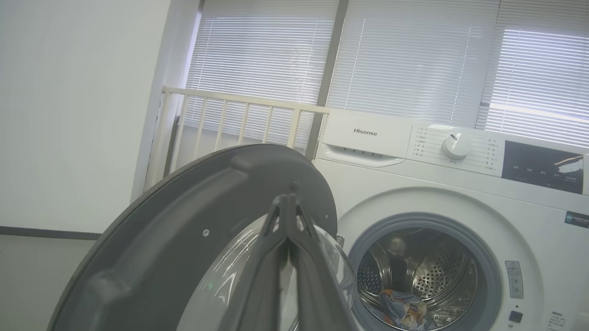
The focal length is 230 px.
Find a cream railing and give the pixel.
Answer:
[244, 123]

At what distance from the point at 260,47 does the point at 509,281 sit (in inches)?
74.33

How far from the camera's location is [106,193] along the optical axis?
1.241 meters

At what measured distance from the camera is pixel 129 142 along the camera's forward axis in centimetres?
126.8

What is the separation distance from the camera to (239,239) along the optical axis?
236mm

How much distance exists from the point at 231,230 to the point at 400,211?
0.393 metres

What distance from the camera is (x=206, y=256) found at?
0.670 feet

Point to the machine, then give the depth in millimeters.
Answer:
(368, 184), 491 millimeters

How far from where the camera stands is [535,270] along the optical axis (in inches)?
15.93

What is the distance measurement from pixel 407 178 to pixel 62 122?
5.280 ft

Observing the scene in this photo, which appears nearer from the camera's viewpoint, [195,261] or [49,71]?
[195,261]

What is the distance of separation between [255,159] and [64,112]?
147.3 centimetres

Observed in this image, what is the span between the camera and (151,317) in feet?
0.547

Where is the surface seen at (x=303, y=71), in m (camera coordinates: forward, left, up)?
(1.647, -0.059, 0.659)

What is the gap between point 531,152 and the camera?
42.1 cm

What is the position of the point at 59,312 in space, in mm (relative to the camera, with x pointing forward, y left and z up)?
(140, 162, -104)

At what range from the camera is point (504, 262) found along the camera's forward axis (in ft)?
1.401

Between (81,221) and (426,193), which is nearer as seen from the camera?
(426,193)

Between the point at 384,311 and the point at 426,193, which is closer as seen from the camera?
the point at 426,193
